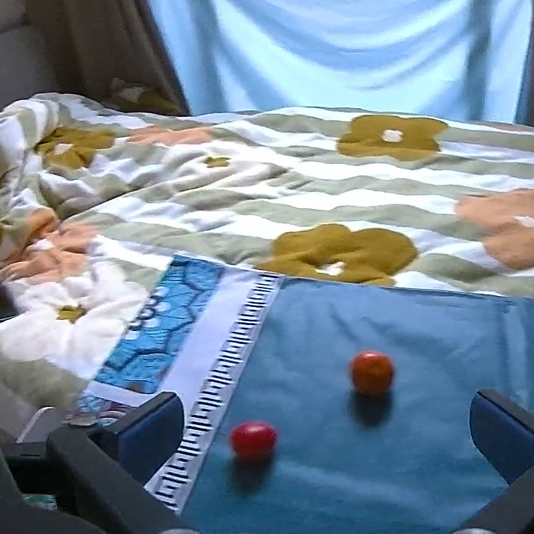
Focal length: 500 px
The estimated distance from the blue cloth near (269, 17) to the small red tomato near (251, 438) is 153.7 cm.
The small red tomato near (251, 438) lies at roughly 34.2 cm from the camera.
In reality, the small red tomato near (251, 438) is 3.4 cm wide.
